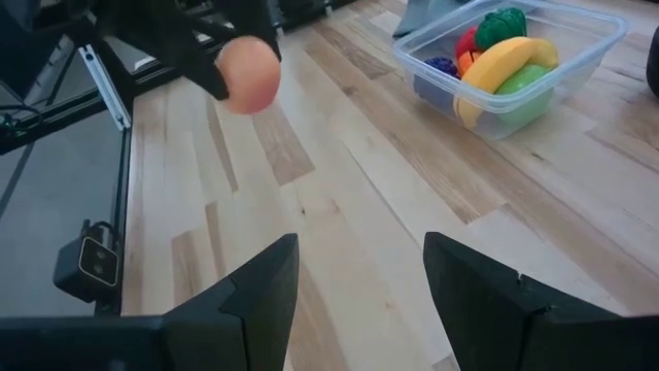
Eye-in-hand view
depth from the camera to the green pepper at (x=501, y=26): 335 mm
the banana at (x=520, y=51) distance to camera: 316 mm
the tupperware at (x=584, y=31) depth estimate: 334 mm
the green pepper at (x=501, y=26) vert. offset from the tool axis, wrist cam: up by 90 mm
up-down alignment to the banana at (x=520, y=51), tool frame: up by 66 mm
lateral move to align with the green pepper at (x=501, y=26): right by 162 mm
